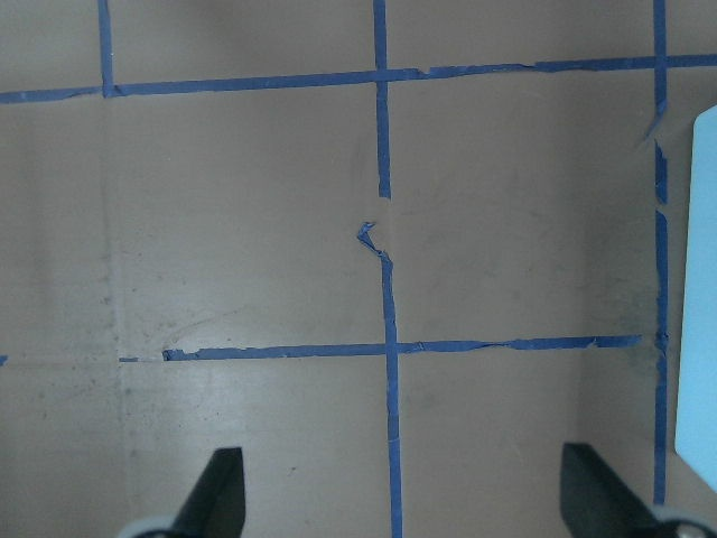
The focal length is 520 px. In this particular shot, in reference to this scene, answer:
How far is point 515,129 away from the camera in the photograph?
444 mm

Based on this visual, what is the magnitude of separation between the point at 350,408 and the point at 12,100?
0.412 metres

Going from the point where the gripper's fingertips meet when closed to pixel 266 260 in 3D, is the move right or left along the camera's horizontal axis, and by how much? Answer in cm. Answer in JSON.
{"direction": "left", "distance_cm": 10.0}

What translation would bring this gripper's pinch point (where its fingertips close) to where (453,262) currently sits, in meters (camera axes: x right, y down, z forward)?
(0.067, -0.062, 0.297)

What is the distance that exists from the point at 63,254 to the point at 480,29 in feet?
1.379

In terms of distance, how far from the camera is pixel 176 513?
1.600 feet

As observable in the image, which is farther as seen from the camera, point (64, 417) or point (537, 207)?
point (64, 417)

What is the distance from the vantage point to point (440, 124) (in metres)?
0.447

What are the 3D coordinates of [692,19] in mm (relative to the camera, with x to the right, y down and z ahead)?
(274, -206, 430)

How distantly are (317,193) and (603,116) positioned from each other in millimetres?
253

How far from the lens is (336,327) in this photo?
46.6 cm

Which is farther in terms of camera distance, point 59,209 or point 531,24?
point 59,209

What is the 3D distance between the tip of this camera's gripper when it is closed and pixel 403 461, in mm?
336

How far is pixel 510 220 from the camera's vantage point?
45.1 centimetres

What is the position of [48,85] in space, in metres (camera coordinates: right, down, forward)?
(-0.283, -0.161, 0.460)

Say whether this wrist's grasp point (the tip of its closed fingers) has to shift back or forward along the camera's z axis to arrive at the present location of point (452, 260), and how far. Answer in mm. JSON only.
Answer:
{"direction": "forward", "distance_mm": 297}

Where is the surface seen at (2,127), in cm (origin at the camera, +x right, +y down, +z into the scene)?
(-32.7, -12.5, 46.5)

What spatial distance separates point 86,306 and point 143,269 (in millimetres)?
65

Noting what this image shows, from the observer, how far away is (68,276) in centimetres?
47.4

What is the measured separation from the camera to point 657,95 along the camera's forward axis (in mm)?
436

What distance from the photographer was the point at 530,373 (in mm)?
461

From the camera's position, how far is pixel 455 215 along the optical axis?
453 mm

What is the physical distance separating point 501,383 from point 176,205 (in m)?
0.332

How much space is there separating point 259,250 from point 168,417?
179mm
